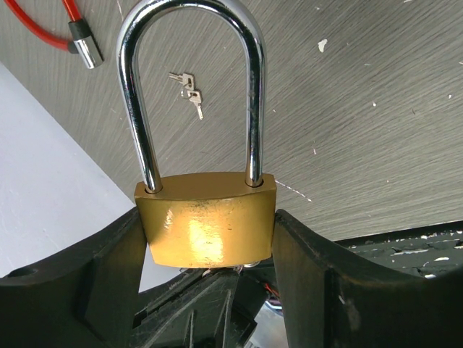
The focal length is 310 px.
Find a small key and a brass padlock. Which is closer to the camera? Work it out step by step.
Small key: pixel (185, 79), depth ≈ 36.2 cm
Brass padlock: pixel (206, 210), depth ≈ 12.8 cm
Depths: 12.8 < 36.2
Answer: brass padlock
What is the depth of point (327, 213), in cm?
36.2
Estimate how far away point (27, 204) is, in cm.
71.1
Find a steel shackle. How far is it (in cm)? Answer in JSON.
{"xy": [255, 86], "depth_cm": 10.4}
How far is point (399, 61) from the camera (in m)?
0.220
